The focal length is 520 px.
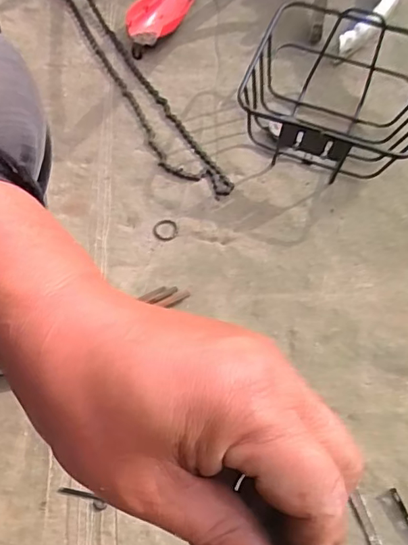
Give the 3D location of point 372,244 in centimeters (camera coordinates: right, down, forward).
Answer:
(24.0, -3.4, 80.9)

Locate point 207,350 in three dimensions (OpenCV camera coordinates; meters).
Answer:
(0.001, 0.025, 0.161)

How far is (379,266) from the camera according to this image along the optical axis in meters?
0.796

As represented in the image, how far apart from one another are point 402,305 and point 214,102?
0.435 m

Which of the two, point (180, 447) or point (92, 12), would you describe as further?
point (92, 12)

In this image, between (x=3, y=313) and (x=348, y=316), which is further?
(x=348, y=316)

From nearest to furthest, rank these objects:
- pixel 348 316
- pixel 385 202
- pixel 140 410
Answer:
pixel 140 410 → pixel 348 316 → pixel 385 202

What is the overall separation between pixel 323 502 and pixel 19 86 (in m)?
0.291

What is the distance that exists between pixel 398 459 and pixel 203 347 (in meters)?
0.610

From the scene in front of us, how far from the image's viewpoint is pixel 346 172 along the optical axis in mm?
846

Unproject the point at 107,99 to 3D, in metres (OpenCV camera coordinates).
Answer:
(-0.168, -0.283, 0.908)

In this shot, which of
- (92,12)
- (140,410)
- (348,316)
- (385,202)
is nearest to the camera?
(140,410)

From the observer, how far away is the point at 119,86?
3.003 feet

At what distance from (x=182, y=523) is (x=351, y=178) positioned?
0.749 metres

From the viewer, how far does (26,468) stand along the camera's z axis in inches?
24.28

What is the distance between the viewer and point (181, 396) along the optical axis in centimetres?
15.2

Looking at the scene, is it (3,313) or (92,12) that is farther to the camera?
(92,12)

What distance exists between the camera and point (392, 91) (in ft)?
2.935

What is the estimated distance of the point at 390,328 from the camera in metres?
0.755

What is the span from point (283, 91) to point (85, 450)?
84.9 cm

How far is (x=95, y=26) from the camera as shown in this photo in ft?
3.199

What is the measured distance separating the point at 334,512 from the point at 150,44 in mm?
914

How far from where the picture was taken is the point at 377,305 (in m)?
0.766
